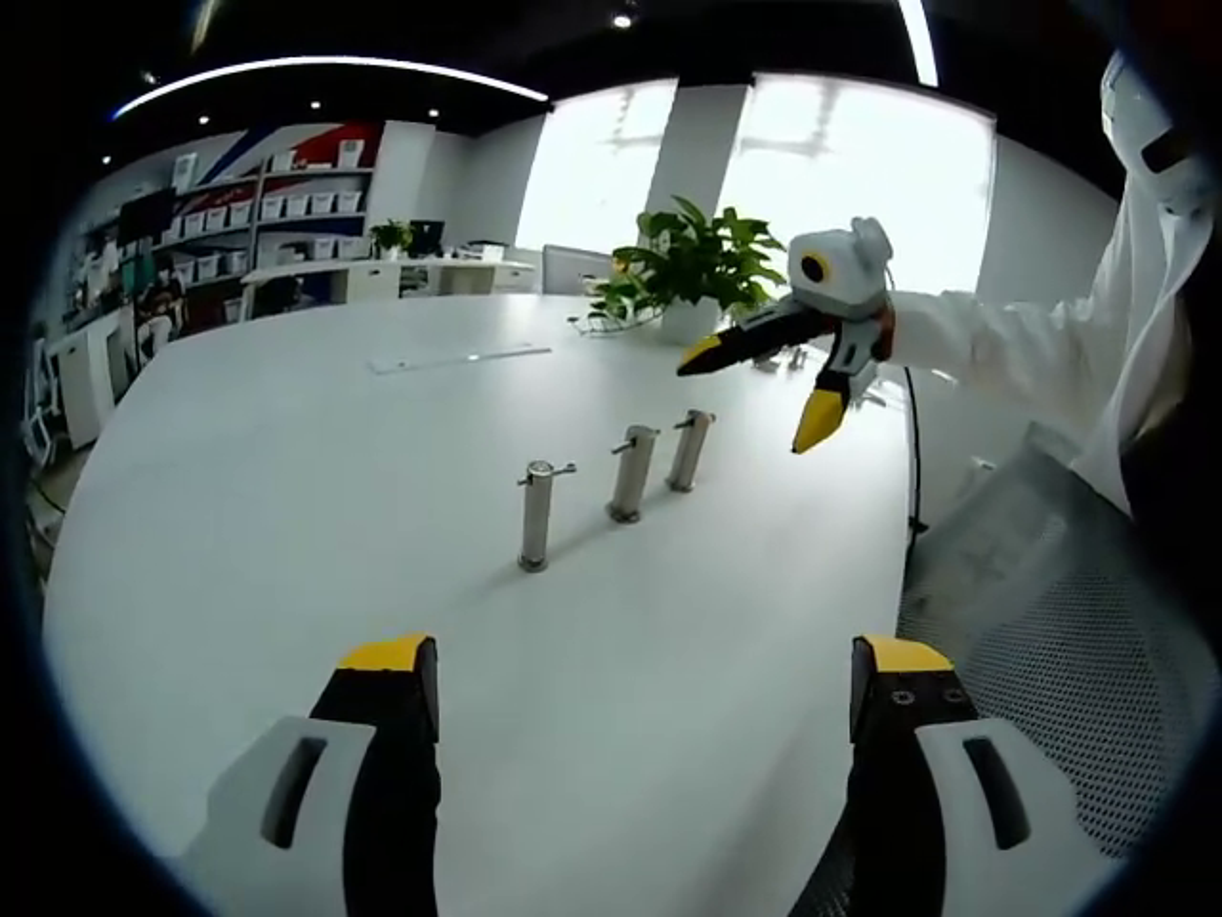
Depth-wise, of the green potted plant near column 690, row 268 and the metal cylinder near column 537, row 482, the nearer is the metal cylinder.
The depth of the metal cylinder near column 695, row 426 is 12.0 inches.
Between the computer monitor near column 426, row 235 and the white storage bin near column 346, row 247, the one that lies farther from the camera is the white storage bin.
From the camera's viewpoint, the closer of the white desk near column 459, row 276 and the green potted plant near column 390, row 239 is the green potted plant.
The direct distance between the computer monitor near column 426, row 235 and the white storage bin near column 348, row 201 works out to 71.5 inches.
